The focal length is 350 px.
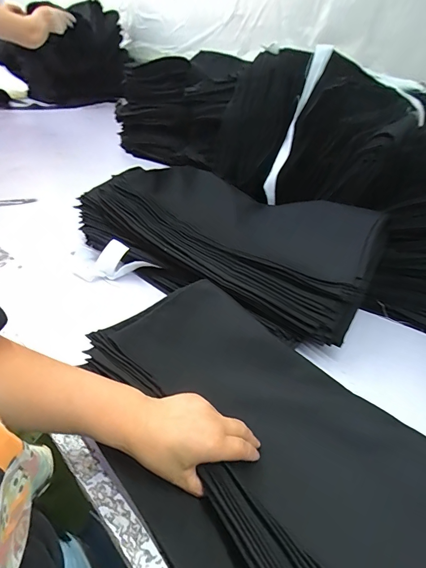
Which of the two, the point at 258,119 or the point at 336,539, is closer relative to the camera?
the point at 336,539

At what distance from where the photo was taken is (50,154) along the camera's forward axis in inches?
57.01

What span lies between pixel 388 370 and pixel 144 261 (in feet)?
1.54

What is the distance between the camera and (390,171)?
669 mm

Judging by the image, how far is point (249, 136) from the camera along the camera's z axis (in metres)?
0.85

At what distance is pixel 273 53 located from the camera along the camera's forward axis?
2.488ft

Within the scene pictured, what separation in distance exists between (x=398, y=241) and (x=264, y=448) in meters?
0.48

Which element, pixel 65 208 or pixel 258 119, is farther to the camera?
pixel 65 208

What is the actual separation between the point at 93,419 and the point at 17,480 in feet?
0.52

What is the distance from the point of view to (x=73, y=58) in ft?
5.06

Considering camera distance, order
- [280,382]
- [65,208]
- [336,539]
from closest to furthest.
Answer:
1. [336,539]
2. [280,382]
3. [65,208]

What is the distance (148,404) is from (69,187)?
3.977 feet

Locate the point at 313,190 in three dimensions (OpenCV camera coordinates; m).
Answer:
(0.244, -0.229, 0.860)

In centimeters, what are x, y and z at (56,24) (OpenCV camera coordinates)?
(-63.0, -104.1, 142.0)

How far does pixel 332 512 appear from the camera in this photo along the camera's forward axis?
1.213ft

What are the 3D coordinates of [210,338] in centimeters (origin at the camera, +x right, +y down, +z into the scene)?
(-0.4, 7.9, 51.2)

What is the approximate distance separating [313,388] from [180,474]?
22.4 cm

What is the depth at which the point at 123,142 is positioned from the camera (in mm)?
1247

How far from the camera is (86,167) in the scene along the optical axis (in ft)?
4.82

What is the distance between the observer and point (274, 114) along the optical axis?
0.75 m

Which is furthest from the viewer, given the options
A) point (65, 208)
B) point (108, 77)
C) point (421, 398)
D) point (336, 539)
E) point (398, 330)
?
point (108, 77)

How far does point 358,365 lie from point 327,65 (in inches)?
22.91

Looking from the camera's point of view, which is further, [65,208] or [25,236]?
[65,208]
